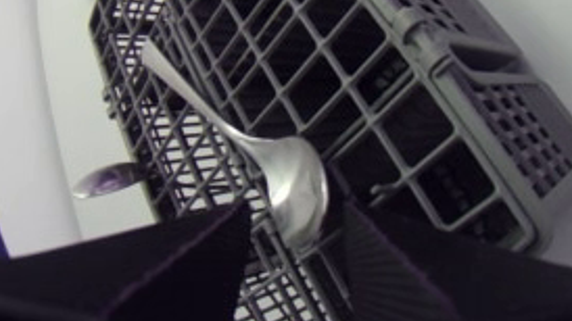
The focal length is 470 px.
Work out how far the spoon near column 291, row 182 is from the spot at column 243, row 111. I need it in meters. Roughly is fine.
The distance separating the spoon near column 291, row 182 and the spot at column 243, row 111 is roughly 0.04 m.

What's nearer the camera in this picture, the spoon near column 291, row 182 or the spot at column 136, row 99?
Of the spoon near column 291, row 182 and the spot at column 136, row 99, the lower depth value goes to the spoon near column 291, row 182.

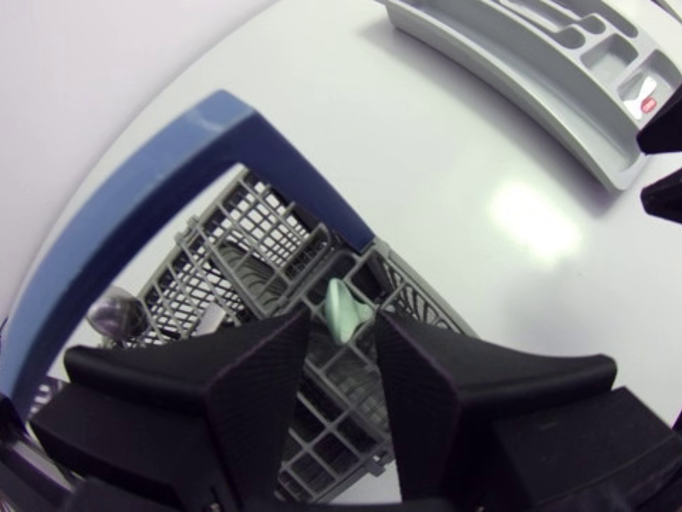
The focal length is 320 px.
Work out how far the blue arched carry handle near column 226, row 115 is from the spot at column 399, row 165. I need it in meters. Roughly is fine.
The distance separating the blue arched carry handle near column 226, row 115 and the spot at column 399, row 165 is roughly 0.24 m.

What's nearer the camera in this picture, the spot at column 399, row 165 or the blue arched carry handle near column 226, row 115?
Of the spot at column 399, row 165 and the blue arched carry handle near column 226, row 115, the lower depth value goes to the blue arched carry handle near column 226, row 115.

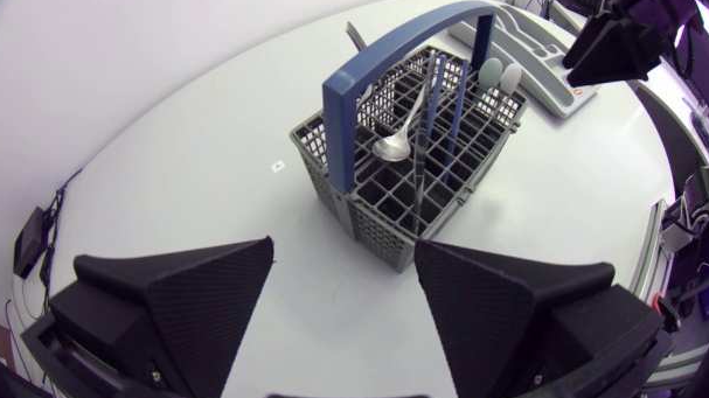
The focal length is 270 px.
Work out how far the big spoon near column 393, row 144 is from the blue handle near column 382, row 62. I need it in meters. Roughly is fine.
The distance separating the big spoon near column 393, row 144 and the blue handle near column 382, row 62 is roughly 0.08 m.

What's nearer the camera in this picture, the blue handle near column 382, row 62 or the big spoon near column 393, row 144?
Of the blue handle near column 382, row 62 and the big spoon near column 393, row 144, the lower depth value goes to the blue handle.

